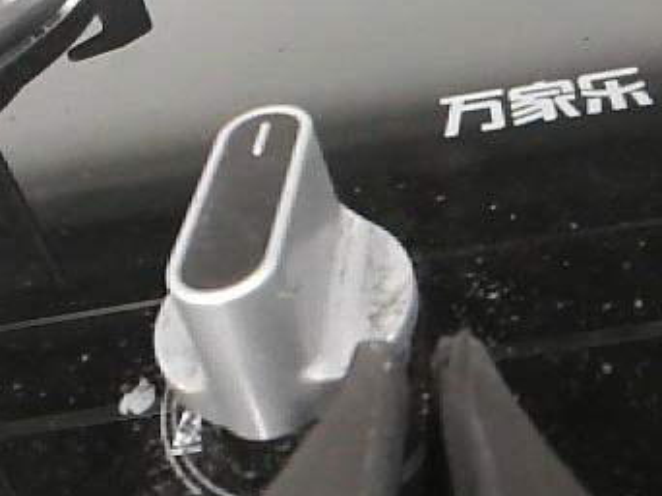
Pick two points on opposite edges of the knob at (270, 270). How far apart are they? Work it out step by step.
Actual size ≈ 3.9 cm
Edge pixels: (157, 352), (352, 213)
Size in pixels = √((352 − 157)² + (352 − 213)²) = 239 px
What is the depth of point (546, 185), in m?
0.197
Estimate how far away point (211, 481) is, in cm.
15.4
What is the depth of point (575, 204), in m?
0.191
